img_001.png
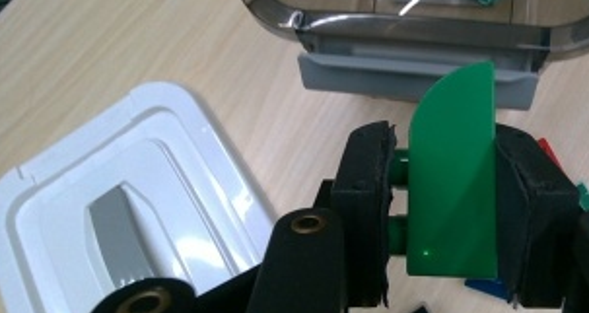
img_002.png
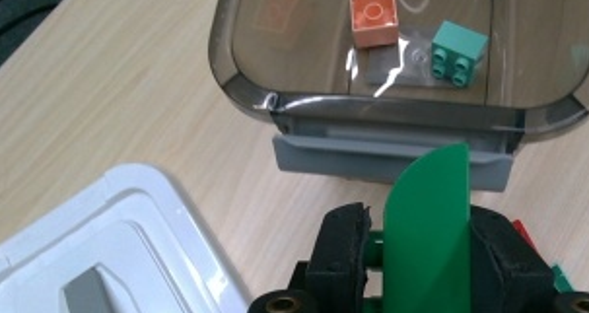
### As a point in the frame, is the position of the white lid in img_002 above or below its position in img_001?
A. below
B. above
A

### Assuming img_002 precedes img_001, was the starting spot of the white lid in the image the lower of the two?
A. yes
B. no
A

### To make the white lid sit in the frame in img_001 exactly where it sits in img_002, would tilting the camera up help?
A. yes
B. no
A

